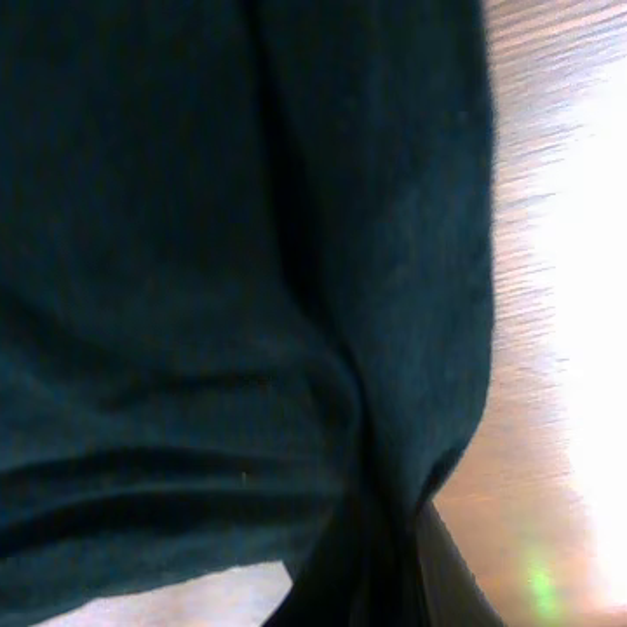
**Question:** Should the end effector go left or right so it's aligned with the black cloth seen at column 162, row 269? Answer in a sentence.
**Answer:** I'd say left.

**Question:** How far forward must the end effector still travel before its fingertips draw level with the black cloth in inches? Tell me briefly.
**Answer:** Around 1.6 inches forward.

**Question:** I want to point straight at the black cloth. In my camera view, up or down? Answer in a sentence.
**Answer:** Go up.

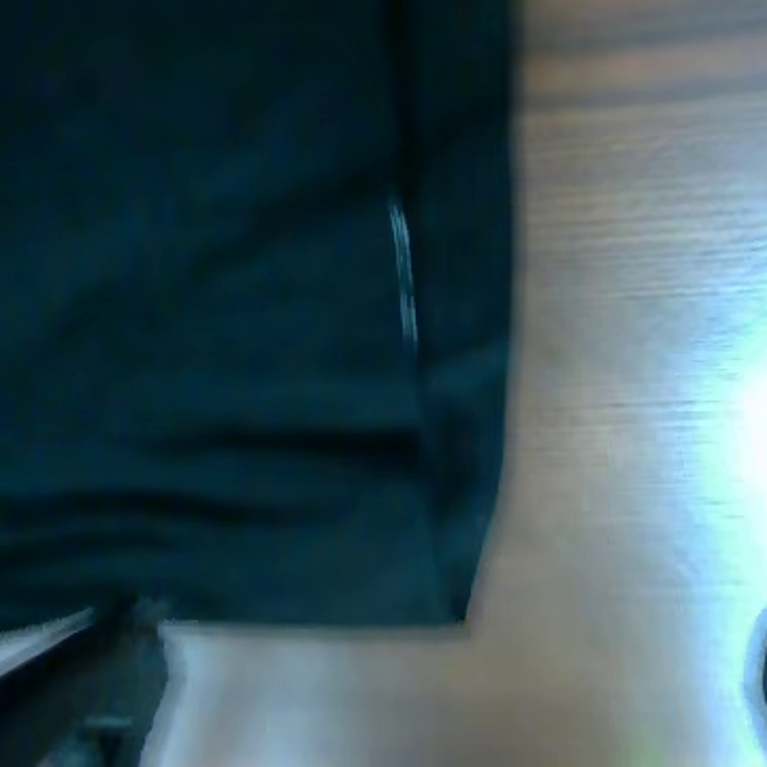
**Question:** Should the end effector go left or right so it's aligned with the black cloth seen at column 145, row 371? Answer in a sentence.
**Answer:** I'd say left.

**Question:** How far forward must the end effector still travel before its fingertips draw level with the black cloth in inches? Tell me briefly.
**Answer:** Around 3.6 inches forward.

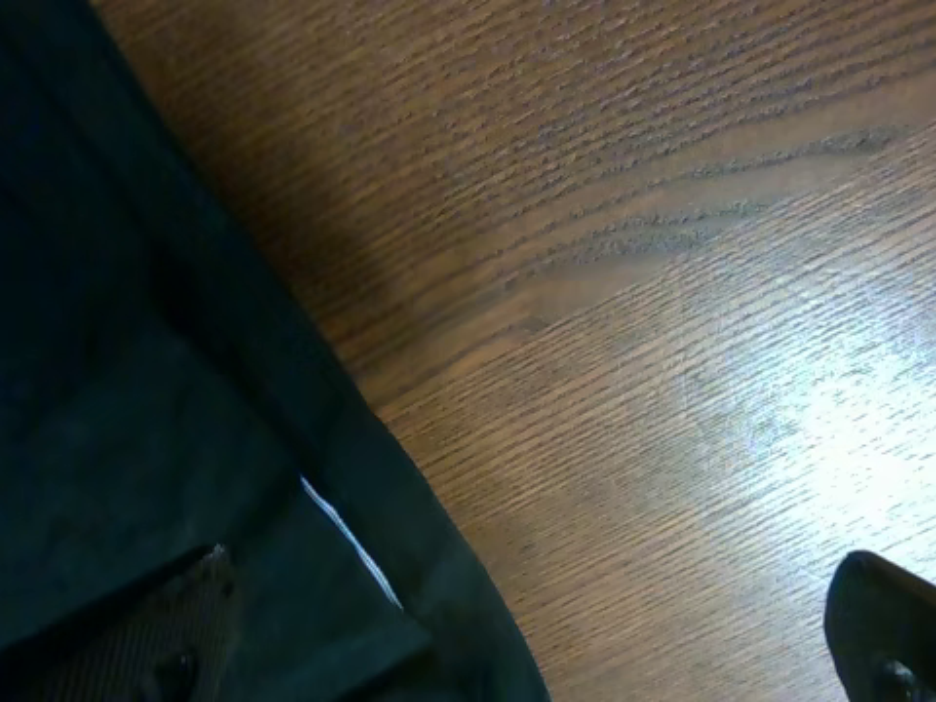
**Question:** Should the end effector go left or right so it's aligned with the black cloth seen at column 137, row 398? Answer in a sentence.
**Answer:** I'd say left.

**Question:** How far forward must the end effector still travel before its fingertips draw level with the black cloth in inches? Tell me briefly.
**Answer:** Around 2.5 inches forward.

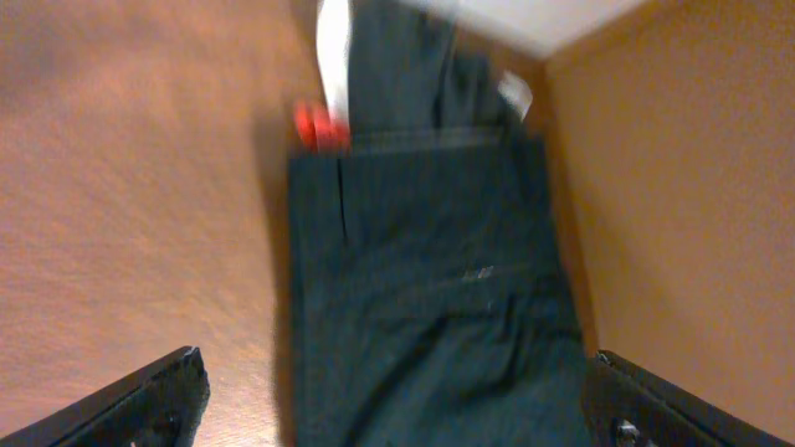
**Question:** Should the end effector go left or right so it's aligned with the black cloth seen at column 440, row 364? Answer in a sentence.
**Answer:** I'd say right.

**Question:** How far forward must the end effector still travel before its fingertips draw level with the black cloth seen at column 440, row 364 in inches? Tell me briefly.
**Answer:** Around 6.3 inches forward.

